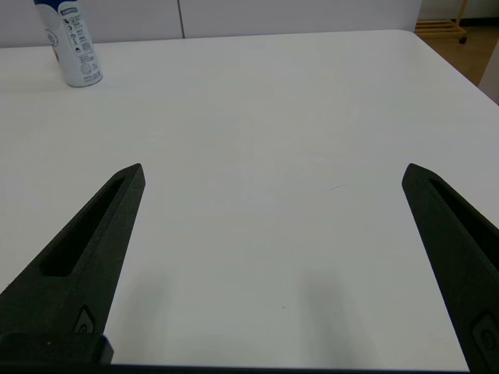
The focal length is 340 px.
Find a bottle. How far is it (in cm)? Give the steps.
Location: (68, 35)
Edges: (52, 46), (88, 32)
Apparent span = √((88 − 52)² + (46 − 32)²) = 39 px
True span ≈ 4.7 cm
Depth = focal length × true span ÷ apparent span = 340 × 4.7 ÷ 39 = 41.0 cm
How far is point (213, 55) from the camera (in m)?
0.538
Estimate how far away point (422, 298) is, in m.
0.187
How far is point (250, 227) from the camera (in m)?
0.237
